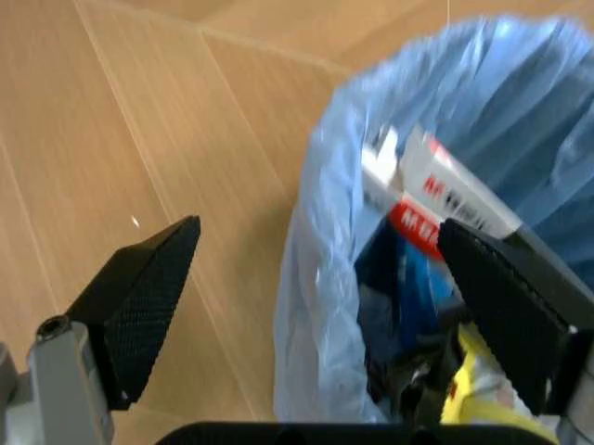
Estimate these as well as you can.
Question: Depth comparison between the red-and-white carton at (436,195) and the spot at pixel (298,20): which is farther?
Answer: I'd go with the spot at pixel (298,20).

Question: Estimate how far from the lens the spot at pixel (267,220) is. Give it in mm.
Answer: About 414 mm.

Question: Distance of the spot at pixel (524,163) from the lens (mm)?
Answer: Looks like 226 mm.

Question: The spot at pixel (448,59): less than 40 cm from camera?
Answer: yes

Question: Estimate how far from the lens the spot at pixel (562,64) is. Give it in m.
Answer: The camera is 0.184 m from the spot at pixel (562,64).

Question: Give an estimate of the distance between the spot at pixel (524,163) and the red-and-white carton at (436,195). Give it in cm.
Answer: Roughly 12.3 cm in a straight line.

